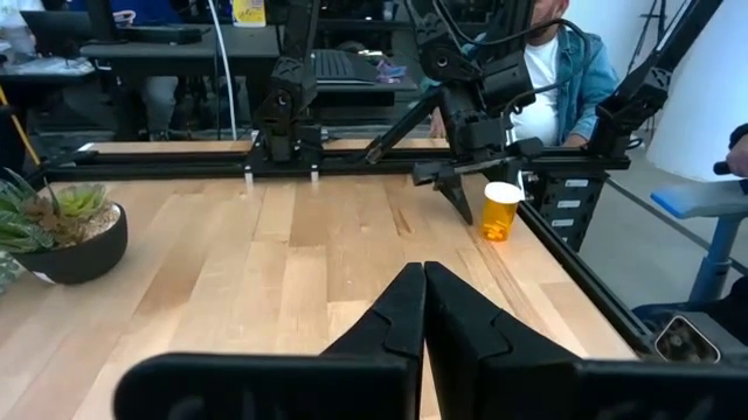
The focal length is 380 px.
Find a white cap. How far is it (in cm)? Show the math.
Pixel: (503, 193)
Edge pixels: (484, 193), (523, 193)
Apparent size = 523 − 484 = 39 px
Actual size ≈ 4.8 cm
Depth = focal length × actual size ÷ apparent size = 380 × 4.8 ÷ 39 = 46.8 cm
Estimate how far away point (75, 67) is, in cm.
152.7
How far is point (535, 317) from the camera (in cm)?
37.8
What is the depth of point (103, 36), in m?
0.855
